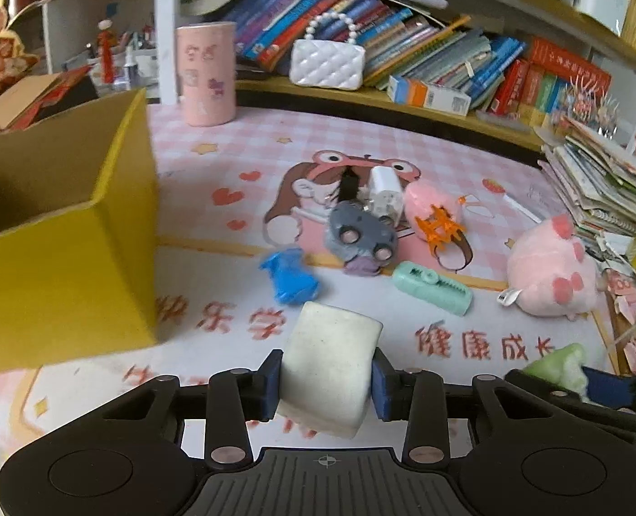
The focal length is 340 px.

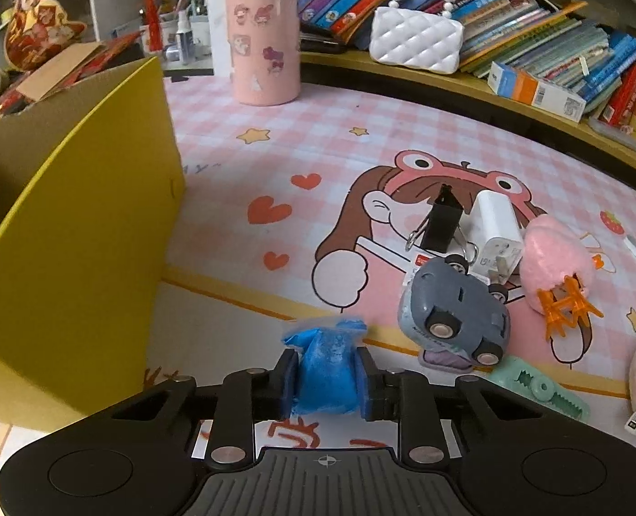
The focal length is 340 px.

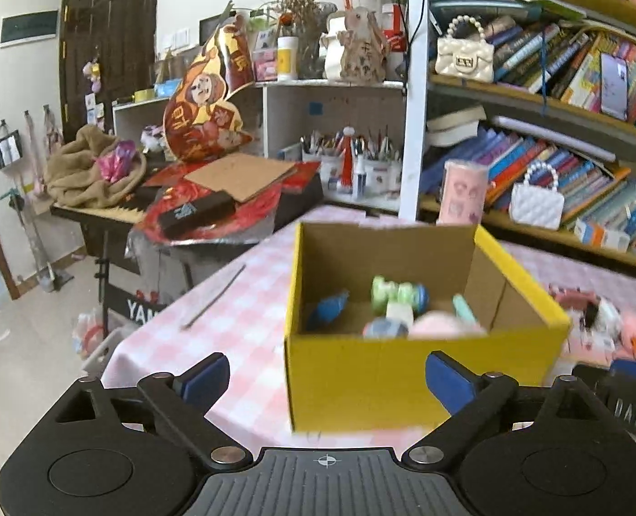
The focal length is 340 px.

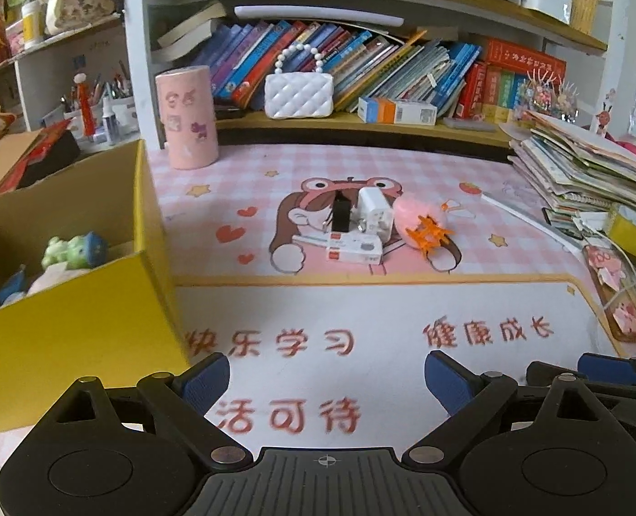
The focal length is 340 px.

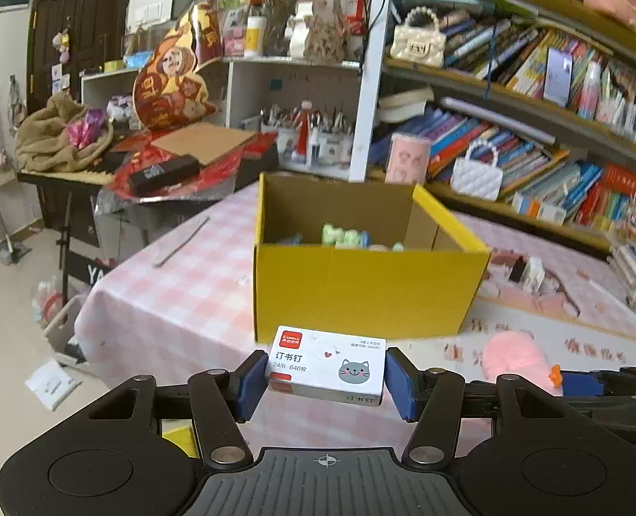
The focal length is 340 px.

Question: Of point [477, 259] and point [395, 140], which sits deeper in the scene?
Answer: point [395, 140]

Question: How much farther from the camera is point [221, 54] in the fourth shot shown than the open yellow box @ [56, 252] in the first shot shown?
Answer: 44.6 cm

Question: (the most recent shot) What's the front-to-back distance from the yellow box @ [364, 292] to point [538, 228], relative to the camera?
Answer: roughly 44.0 cm

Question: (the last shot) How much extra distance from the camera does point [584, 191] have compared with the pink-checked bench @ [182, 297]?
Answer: roughly 30.9 cm

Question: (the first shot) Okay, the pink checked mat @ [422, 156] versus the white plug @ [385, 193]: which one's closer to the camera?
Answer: the white plug

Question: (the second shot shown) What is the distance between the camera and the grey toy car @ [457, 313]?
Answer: roughly 14.5 cm

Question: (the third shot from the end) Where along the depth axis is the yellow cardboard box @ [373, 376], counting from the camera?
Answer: roughly 24.4 cm

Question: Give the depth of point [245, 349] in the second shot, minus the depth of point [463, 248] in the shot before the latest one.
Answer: -19.4 cm

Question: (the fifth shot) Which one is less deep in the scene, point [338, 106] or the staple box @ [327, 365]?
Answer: the staple box @ [327, 365]

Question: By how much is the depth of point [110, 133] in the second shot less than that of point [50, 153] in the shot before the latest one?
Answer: 39.8 cm

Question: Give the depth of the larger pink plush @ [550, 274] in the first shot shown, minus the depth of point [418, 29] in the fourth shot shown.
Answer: -35.9 cm

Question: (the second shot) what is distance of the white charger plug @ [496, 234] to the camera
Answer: roughly 18.9 cm

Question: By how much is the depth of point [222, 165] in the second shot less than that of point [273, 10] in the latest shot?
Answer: 50.8 cm

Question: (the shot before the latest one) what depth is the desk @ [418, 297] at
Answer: roughly 31.2 cm

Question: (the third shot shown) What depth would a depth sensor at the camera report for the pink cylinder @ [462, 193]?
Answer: roughly 58.4 cm

